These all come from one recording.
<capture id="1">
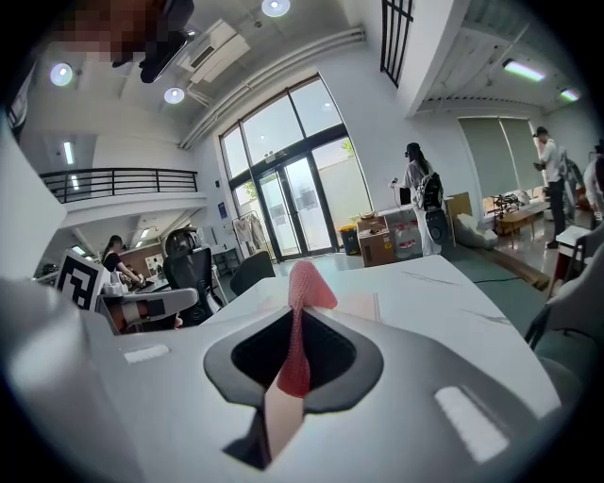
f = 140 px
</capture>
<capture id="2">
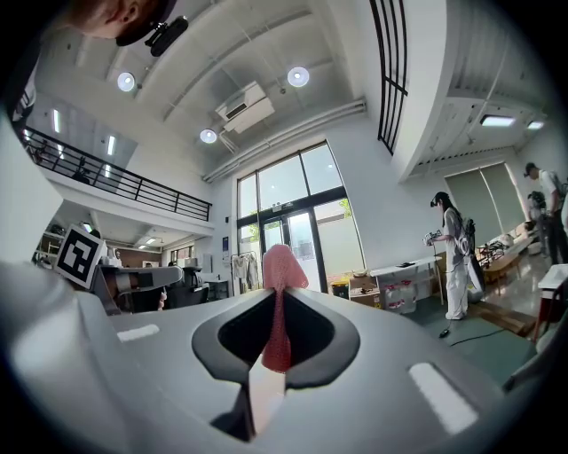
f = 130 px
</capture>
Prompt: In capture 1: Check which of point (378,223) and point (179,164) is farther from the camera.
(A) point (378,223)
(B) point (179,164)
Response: (B) point (179,164)

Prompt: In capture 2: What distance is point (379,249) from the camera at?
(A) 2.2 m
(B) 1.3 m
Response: (A) 2.2 m

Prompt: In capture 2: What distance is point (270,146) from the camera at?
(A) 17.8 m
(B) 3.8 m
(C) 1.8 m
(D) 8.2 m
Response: (B) 3.8 m

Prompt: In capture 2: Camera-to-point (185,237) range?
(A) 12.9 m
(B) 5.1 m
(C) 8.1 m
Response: (B) 5.1 m

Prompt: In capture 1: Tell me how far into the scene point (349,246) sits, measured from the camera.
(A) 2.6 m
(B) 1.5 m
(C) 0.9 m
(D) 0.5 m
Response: (A) 2.6 m

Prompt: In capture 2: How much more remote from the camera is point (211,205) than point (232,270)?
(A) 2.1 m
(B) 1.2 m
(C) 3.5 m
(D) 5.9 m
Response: (B) 1.2 m

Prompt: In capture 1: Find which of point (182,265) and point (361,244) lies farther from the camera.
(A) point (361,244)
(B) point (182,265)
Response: (A) point (361,244)

